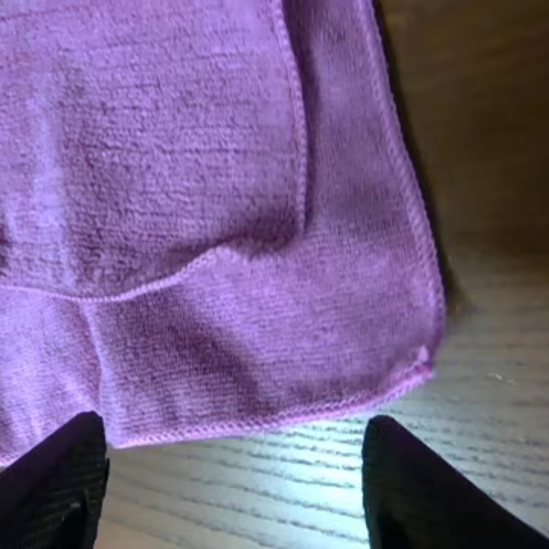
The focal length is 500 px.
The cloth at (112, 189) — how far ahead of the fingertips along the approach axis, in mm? Roughly 105 millimetres
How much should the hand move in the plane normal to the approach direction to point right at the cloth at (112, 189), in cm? Left by 4.4 centimetres, then up by 2.4 centimetres
